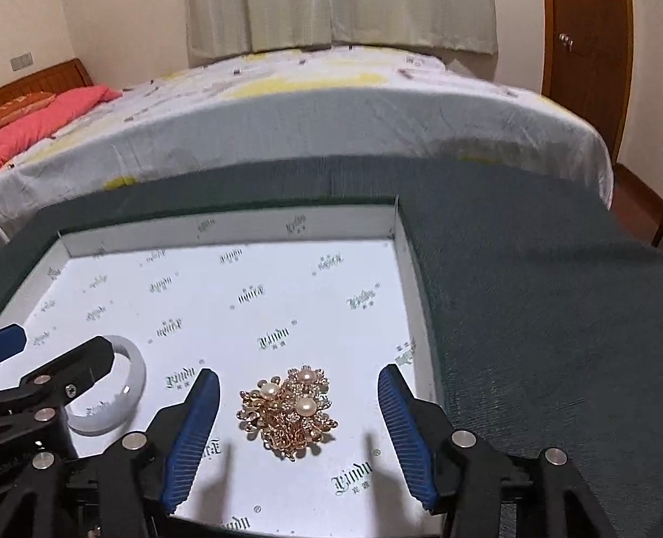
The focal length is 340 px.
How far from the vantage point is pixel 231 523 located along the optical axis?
108 mm

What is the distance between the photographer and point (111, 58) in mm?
1472

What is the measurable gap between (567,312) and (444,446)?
182 millimetres

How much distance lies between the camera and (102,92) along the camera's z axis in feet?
3.83

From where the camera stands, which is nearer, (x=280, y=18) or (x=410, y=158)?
(x=410, y=158)

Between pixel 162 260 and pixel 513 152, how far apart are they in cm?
48.0

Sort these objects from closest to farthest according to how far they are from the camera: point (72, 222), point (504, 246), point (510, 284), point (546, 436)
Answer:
point (546, 436) → point (510, 284) → point (504, 246) → point (72, 222)

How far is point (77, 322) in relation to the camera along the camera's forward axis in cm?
20.3

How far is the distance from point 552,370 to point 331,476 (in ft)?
0.46

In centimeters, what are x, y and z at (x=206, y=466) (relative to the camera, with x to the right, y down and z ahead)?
(-5.7, 9.3, 12.9)

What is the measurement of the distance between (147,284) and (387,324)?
18.2 cm

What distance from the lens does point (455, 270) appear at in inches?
8.98

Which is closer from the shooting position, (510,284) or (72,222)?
(510,284)

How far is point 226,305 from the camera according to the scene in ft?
0.69

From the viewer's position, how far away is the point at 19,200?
0.50 meters

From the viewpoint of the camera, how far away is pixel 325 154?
0.45 m

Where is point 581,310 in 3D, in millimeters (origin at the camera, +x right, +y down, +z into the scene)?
(182, 25, 191)

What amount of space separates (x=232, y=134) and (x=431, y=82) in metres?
0.33

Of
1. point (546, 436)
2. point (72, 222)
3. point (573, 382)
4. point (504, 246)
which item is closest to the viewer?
point (546, 436)

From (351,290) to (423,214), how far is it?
0.12 metres

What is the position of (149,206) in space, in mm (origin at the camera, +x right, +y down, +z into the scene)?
(-227, -84, 373)

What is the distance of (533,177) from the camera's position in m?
0.38

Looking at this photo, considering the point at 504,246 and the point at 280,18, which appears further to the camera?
the point at 280,18
